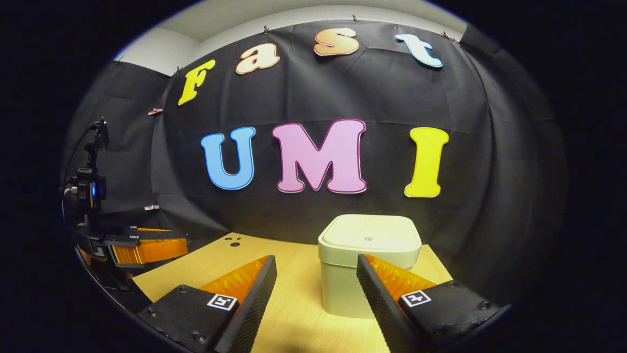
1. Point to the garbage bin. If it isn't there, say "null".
(343, 286)
